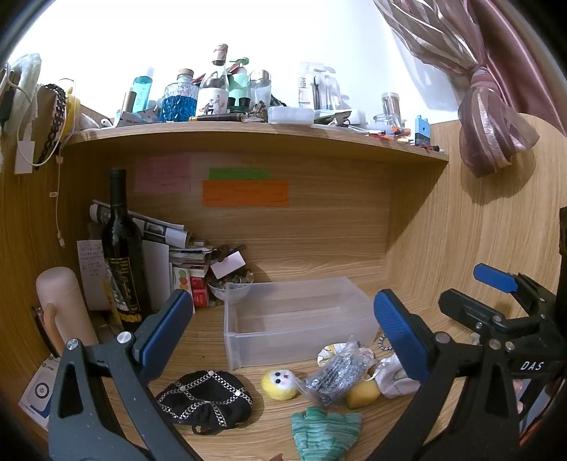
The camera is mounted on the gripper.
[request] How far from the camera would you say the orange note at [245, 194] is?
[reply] 502 mm
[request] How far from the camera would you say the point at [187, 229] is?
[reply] 486 mm
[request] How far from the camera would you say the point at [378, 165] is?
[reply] 560 mm
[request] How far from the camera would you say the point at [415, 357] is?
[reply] 61 mm
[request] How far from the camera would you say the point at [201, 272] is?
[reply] 407 mm
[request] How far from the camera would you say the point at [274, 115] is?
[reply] 259 mm
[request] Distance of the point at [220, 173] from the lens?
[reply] 478 mm
